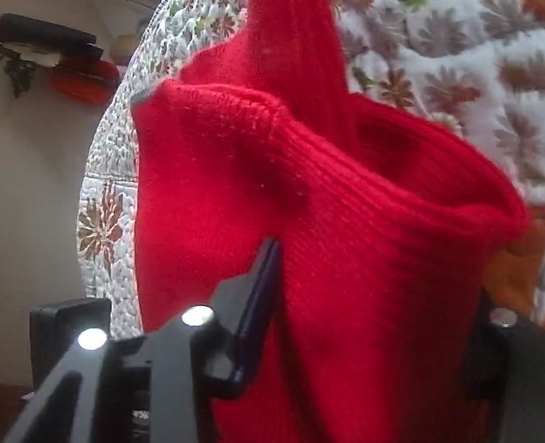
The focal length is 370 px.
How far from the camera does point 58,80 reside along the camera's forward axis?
192.9 cm

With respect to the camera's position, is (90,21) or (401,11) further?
(90,21)

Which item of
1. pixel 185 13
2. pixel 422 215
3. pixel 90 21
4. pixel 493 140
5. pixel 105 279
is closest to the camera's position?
pixel 422 215

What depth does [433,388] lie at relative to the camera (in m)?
0.081

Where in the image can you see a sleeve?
(296, 35)

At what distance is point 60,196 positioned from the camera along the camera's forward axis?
220.4 cm

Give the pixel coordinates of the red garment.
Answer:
[350, 305]

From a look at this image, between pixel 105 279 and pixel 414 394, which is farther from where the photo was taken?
pixel 105 279

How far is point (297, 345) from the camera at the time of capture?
10.7cm

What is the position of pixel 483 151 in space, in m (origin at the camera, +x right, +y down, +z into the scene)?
(0.063, -0.020, 0.096)

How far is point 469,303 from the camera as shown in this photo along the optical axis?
0.076m

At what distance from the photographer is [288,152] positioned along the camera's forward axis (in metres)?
0.100

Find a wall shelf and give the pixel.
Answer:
(32,47)

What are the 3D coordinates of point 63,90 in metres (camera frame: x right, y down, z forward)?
(-1.392, -0.748, 1.989)

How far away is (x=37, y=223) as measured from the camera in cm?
211.6

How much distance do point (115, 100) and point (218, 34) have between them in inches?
19.18

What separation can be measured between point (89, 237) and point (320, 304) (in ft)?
2.620

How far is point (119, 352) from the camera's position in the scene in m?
0.081

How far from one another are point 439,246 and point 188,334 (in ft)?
0.194

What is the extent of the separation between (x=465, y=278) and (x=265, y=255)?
0.181 feet
